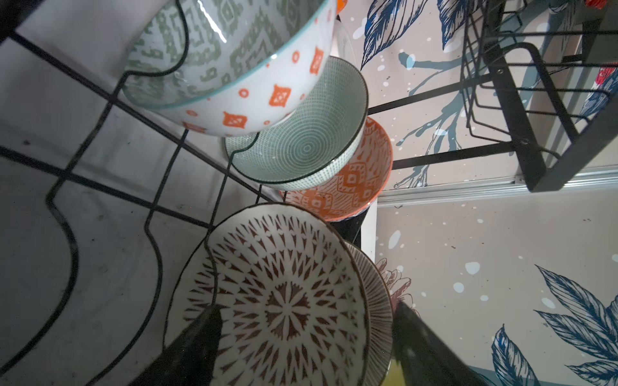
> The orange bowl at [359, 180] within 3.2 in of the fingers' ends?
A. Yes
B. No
B
